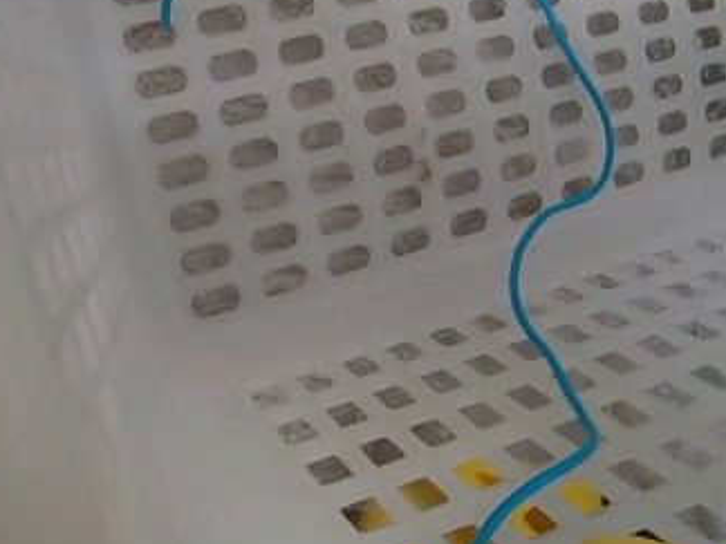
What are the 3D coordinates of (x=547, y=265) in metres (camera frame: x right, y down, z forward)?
(0.044, -0.002, 0.220)

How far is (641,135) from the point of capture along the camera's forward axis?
0.229 metres

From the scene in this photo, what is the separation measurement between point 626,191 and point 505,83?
44 millimetres

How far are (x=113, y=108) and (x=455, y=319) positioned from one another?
9.1cm

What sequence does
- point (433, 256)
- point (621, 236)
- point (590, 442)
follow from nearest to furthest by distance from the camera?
point (590, 442)
point (433, 256)
point (621, 236)

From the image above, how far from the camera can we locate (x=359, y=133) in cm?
19.6

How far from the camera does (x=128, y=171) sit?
175 millimetres

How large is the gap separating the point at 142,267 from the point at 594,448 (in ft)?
0.319

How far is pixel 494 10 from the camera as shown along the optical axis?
207mm

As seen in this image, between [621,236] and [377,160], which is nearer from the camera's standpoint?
[377,160]

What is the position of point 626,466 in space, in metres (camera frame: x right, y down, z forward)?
(0.050, 0.037, 0.175)

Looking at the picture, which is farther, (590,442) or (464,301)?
(464,301)

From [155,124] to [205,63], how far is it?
0.017 m

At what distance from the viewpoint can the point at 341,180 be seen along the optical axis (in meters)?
0.195

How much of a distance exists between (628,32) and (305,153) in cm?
9.1

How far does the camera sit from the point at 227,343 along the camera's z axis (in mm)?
188

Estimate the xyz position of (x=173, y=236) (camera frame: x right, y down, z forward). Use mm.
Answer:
(-40, -7, 181)

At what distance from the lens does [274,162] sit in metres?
0.189

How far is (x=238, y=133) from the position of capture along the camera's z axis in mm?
185

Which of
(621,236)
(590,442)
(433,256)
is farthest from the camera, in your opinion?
(621,236)

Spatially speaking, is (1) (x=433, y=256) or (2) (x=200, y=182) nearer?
(2) (x=200, y=182)

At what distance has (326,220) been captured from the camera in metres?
0.195

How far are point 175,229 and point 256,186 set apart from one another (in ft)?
0.065
